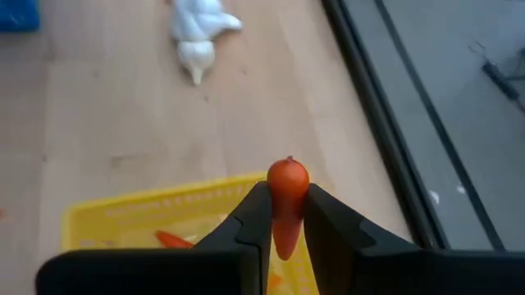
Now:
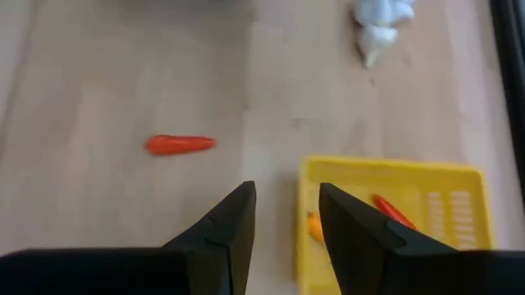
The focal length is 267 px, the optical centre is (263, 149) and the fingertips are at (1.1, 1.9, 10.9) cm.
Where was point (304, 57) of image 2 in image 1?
[119, 87]
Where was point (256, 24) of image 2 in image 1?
[54, 64]
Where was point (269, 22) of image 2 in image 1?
[70, 58]
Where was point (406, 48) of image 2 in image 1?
[241, 58]
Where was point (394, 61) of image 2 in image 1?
[229, 72]
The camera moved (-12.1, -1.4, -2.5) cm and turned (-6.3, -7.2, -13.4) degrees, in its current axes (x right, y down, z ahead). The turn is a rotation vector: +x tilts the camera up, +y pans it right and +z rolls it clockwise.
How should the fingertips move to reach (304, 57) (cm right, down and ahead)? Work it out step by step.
In image 1: (119, 87)
Lens distortion: small
Corrected for the turn = (119, 87) rotated by (6.3, 7.2, 13.4) degrees = (176, 32)
Disparity in x = 176 − 304 = -128 px
Pixels from centre = 176 − 263 = -87 px
Depth = (focal length × move right − pixels from centre × move ahead) ÷ disparity = (267 × (-12.1) − (-87) × (-2.5)) ÷ (-128) = (-3230.7 − 217.5) ÷ (-128) = -3448.2 ÷ (-128) = 26.9 cm
Right of the camera = (x − centre x) × depth ÷ focal length = (304 − 263) × 26.9 ÷ 267 = 4.1 cm
Down from the camera = (y − centre y) × depth ÷ focal length = (57 − 149) × 26.9 ÷ 267 = -9.3 cm
Offset = (right, down, depth) − fingertips = (4.1, -9.3, 26.9) − (1.1, 1.9, 10.9) = (3.0, -11.2, 16.0) cm
Would closing now pinch that exact spot? no
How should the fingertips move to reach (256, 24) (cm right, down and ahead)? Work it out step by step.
In image 1: (54, 64)
Lens distortion: small
Corrected for the turn = (54, 64) rotated by (6.3, 7.2, 13.4) degrees = (122, -3)
Disparity in x = 122 − 256 = -134 px
Pixels from centre = 122 − 263 = -141 px
Depth = (focal length × move right − pixels from centre × move ahead) ÷ disparity = (267 × (-12.1) − (-141) × (-2.5)) ÷ (-134) = (-3230.7 − 352.5) ÷ (-134) = -3583.2 ÷ (-134) = 26.7 cm
Right of the camera = (x − centre x) × depth ÷ focal length = (256 − 263) × 26.7 ÷ 267 = -0.7 cm
Down from the camera = (y − centre y) × depth ÷ focal length = (24 − 149) × 26.7 ÷ 267 = -12.5 cm
Offset = (right, down, depth) − fingertips = (-0.7, -12.5, 26.7) − (1.1, 1.9, 10.9) = (-1.8, -14.4, 15.8) cm
Would closing now pinch that exact spot? no
